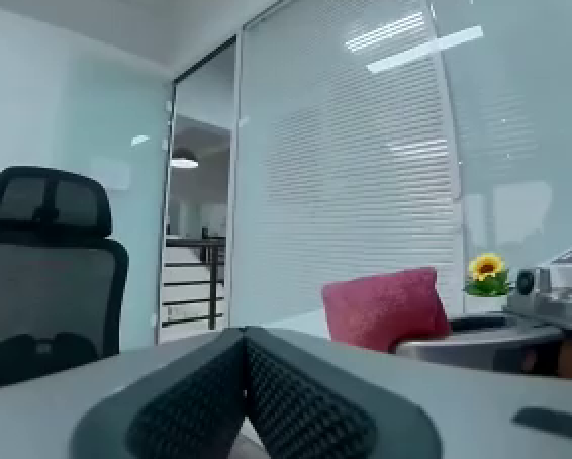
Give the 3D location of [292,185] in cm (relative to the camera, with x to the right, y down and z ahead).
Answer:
(3.0, -20.1, 138.2)

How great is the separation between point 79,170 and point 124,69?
909 mm

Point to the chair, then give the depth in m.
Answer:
(35, 298), 0.686 m

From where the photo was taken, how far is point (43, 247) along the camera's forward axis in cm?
72.2

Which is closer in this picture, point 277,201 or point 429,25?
point 429,25

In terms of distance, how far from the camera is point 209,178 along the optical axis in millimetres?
2348

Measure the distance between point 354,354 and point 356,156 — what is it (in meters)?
1.145

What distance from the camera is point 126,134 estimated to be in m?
1.995

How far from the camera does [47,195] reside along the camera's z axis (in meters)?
0.667

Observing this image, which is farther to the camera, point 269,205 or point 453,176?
point 269,205

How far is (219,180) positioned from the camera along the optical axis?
90.08 inches

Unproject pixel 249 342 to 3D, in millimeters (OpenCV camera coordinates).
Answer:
(-12, 41, 109)

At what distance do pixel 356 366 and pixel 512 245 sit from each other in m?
0.978

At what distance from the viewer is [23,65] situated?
4.559 ft

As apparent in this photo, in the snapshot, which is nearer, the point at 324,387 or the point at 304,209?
the point at 324,387

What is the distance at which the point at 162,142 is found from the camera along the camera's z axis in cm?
222.4

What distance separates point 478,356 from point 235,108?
1726 mm

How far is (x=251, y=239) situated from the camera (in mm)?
1550
